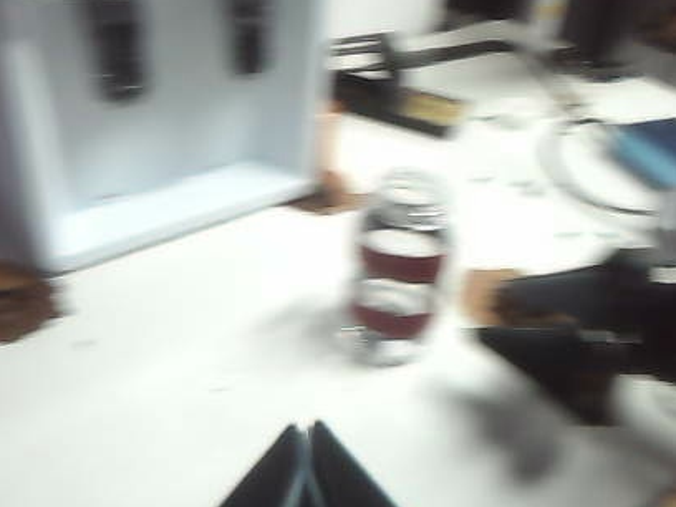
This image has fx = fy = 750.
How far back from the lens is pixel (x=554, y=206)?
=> 28.7 in.
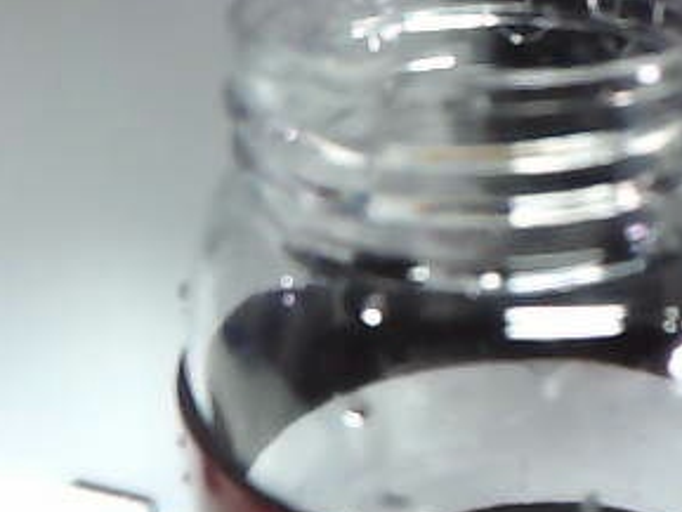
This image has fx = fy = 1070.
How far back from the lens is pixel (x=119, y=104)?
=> 6.9 in.
